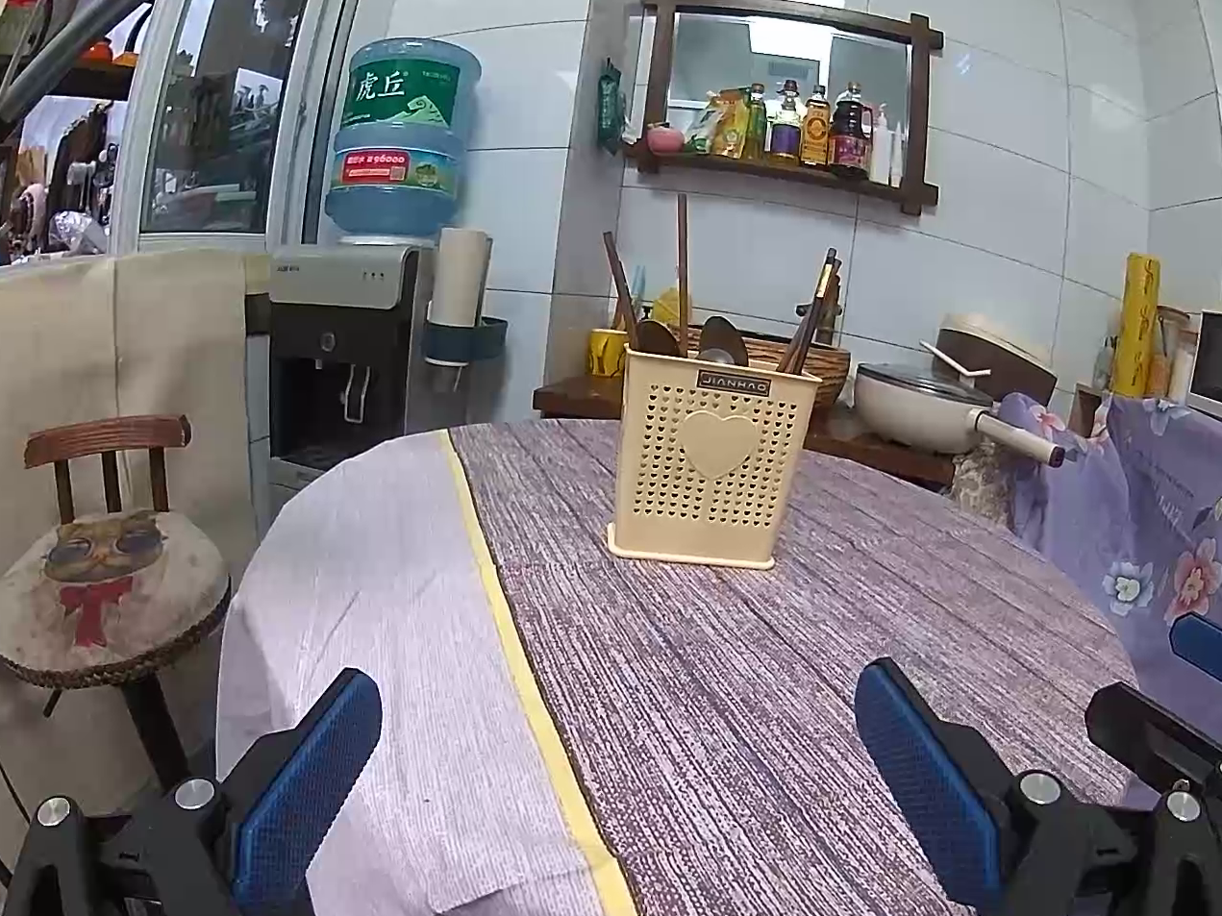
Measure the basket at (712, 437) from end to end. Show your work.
Real size ≈ 14.9 cm
Edges: (696, 562), (724, 364)
Apparent size = √((724 - 696)² + (562 - 364)²) = 200 px
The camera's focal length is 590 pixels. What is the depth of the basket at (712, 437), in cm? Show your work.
Depth = focal length · real size / apparent size = 590 · 14.9 / 200 = 44.0 cm
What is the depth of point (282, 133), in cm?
84.4
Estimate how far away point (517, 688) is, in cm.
28.2
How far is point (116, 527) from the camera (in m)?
0.543
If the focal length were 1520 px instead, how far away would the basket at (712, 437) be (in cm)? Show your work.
Depth = focal length · real size / apparent size = 1520 · 14.9 / 200 = 113.2 cm
